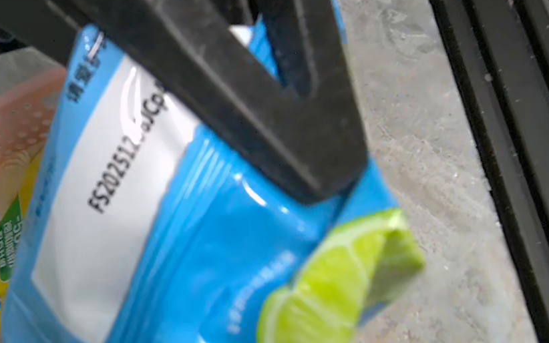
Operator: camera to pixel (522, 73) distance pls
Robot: 37.7 cm
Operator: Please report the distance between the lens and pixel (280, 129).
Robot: 7.2 cm
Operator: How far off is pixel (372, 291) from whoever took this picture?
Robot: 8.1 cm
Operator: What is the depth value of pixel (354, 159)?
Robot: 7.9 cm
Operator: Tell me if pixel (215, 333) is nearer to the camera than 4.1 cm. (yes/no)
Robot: No
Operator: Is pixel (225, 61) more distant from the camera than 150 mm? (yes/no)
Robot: No
